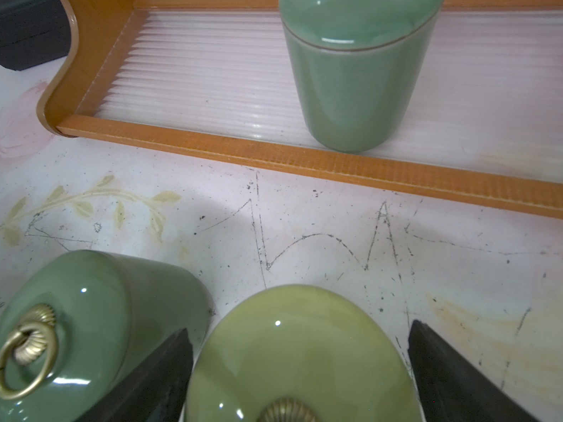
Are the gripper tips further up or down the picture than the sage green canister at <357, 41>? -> down
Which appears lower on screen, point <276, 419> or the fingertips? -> point <276, 419>
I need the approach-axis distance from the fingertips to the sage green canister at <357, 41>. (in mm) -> 60
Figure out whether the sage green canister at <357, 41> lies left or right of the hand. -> right
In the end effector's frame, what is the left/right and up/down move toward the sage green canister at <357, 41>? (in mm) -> 25 to the right and 101 up
